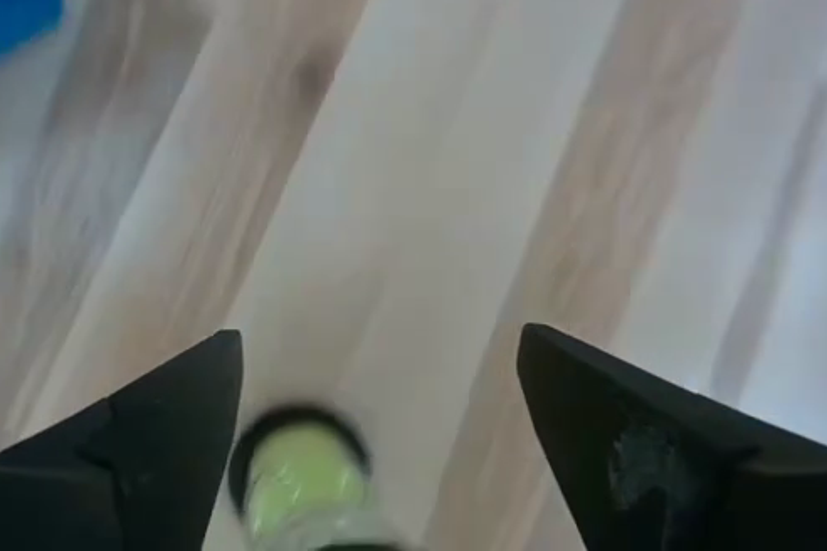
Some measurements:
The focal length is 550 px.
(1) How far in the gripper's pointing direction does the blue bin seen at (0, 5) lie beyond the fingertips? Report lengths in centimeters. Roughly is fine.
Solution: The along-axis distance from the fingertips to the blue bin seen at (0, 5) works out to 5 centimeters.
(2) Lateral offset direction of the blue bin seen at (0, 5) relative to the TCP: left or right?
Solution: The blue bin seen at (0, 5) is positioned to the gripper's left.
